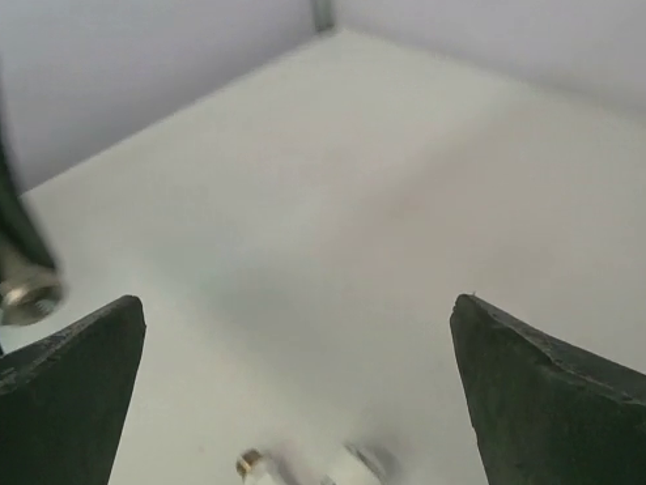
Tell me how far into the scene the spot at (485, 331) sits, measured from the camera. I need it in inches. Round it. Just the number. 5
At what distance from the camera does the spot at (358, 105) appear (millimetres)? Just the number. 712
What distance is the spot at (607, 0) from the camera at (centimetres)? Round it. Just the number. 58
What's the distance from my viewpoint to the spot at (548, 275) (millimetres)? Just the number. 461
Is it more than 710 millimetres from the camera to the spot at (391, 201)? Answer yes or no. no
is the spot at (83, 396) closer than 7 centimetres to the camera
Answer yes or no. no
